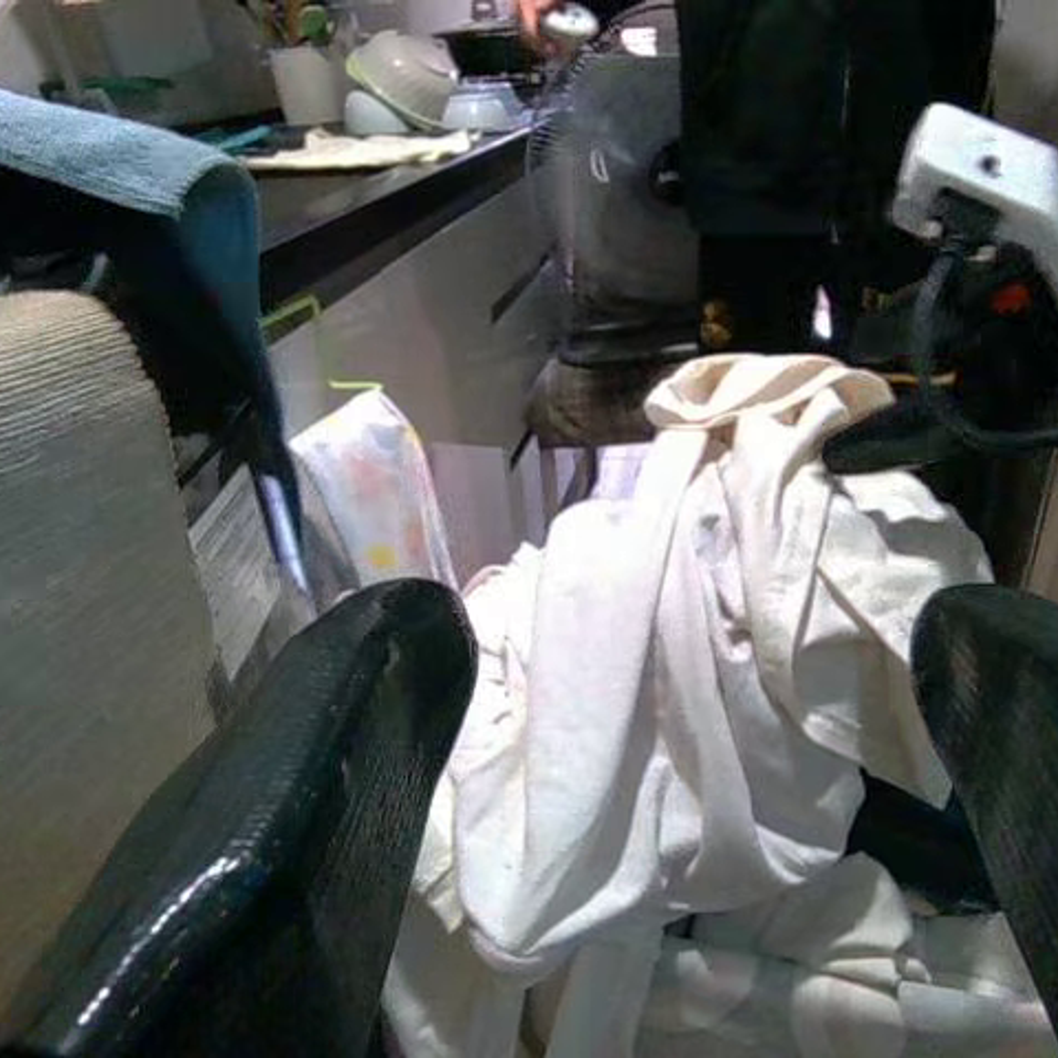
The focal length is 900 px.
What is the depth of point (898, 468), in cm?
36.1
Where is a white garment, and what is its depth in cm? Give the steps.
Position in the image: (695, 671)
Edge pixels: (425, 897), (927, 490)
Span in pixels = √((927 - 425)² + (897 - 490)²) = 646 px
Actual span ≈ 26.2 cm
Depth = focal length × actual span / span in pixels = 900 × 26.2 / 646 = 36.5 cm
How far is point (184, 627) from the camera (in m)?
0.265
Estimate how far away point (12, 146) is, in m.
0.252
